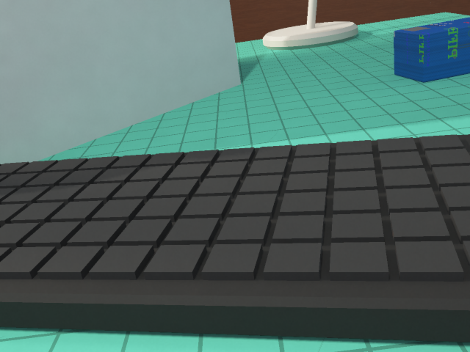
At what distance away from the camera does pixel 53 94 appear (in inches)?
13.33

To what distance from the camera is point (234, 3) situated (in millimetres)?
3502

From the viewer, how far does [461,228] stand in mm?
148

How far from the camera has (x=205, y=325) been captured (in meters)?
0.142

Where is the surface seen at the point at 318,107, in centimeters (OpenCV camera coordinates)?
(6.3, -5.2, 36.3)

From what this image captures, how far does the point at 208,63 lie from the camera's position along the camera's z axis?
447 mm

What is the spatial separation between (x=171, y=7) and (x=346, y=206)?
0.293 m

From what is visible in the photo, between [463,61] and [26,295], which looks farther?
[463,61]

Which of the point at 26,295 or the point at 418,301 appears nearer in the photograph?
the point at 418,301

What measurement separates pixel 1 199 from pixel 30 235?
0.166ft

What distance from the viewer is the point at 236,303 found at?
0.449ft

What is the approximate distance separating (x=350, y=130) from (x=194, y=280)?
186 millimetres

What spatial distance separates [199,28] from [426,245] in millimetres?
338

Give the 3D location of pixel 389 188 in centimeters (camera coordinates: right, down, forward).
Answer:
(5.8, 0.5, 18.3)

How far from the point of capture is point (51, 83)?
33.7 centimetres

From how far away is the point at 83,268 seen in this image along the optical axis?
15.8 cm

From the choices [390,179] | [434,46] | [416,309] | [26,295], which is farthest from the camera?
[434,46]

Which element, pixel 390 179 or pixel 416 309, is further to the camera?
pixel 390 179

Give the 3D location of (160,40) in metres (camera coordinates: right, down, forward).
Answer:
(-0.062, -0.112, 0.401)

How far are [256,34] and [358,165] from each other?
11.388ft

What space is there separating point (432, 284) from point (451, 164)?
0.079 m

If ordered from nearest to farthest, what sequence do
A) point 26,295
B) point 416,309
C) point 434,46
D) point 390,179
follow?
point 416,309
point 26,295
point 390,179
point 434,46

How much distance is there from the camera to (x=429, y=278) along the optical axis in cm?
13.1
